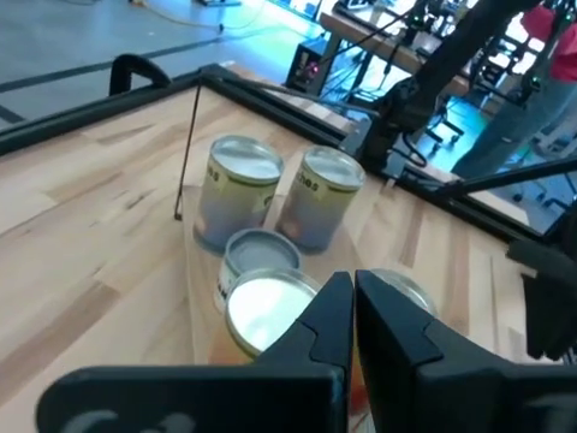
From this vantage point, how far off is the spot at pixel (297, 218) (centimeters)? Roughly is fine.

40 centimeters.

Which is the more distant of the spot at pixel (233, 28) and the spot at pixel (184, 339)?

The spot at pixel (233, 28).

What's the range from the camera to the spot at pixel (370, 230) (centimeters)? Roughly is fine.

58 centimeters.

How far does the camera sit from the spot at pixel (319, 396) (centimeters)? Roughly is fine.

4 centimeters.

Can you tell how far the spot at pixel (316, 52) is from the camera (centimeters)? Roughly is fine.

265 centimeters.

